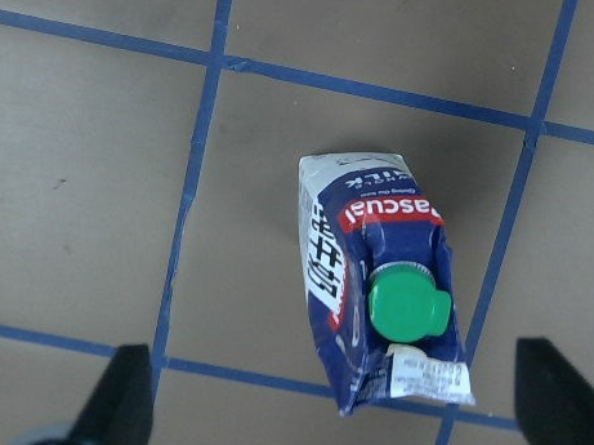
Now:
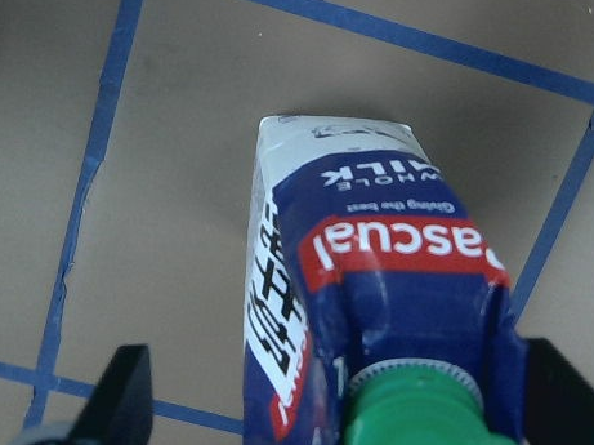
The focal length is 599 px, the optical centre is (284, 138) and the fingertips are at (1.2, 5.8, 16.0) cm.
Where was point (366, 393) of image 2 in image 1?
[376, 278]
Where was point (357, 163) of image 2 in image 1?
[364, 175]
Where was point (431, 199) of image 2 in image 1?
[403, 187]
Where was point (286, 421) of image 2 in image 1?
[338, 321]
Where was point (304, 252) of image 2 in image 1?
[340, 217]
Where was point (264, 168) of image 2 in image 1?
[309, 187]
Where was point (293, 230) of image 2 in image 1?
[333, 210]
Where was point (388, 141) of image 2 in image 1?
[382, 162]
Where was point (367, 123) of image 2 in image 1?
[370, 154]
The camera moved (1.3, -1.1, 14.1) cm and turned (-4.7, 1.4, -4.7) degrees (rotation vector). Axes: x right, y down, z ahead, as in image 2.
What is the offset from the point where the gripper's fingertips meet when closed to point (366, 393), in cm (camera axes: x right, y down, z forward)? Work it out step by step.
Match in image 1: (376, 278)
Lens distortion: small
With the camera's turn undone = (376, 278) rotated by (4.7, -1.4, 4.7) degrees = (350, 233)
Shift in y = 233 - 393 = -160 px
Pixels from centre = 233 - 138 = 95 px
Depth = (focal length · move down - pixels from centre · move ahead) / shift = (599 · (-1.1) - 95 · 14.1) / (-160) = (-658.9 - 1339.5) / (-160) = -1998.4 / (-160) = 12.5 cm
Right of the camera = (x - centre x) · depth / focal length = (366 - 284) · 12.5 / 599 = 1.7 cm
Down from the camera = (y - centre y) · depth / focal length = (393 - 138) · 12.5 / 599 = 5.3 cm
Offset = (right, down, depth) - fingertips = (1.7, 5.3, 12.5) - (1.2, 5.8, 16.0) = (0.5, -0.5, -3.5) cm
Between the fingers? maybe
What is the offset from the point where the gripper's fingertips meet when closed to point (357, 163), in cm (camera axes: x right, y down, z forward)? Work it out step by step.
Match in image 1: (364, 175)
Lens distortion: small
With the camera's turn undone = (364, 175) rotated by (4.7, -1.4, 4.7) degrees = (348, 132)
Shift in y = 132 - 163 = -31 px
Pixels from centre = 132 - 138 = -6 px
Depth = (focal length · move down - pixels from centre · move ahead) / shift = (599 · (-1.1) - (-6) · 14.1) / (-31) = (-658.9 - (-84.6)) / (-31) = -574.3 / (-31) = 18.5 cm
Right of the camera = (x - centre x) · depth / focal length = (357 - 284) · 18.5 / 599 = 2.3 cm
Down from the camera = (y - centre y) · depth / focal length = (163 - 138) · 18.5 / 599 = 0.8 cm
Offset = (right, down, depth) - fingertips = (2.3, 0.8, 18.5) - (1.2, 5.8, 16.0) = (1.1, -5.0, 2.5) cm
Between the fingers? no
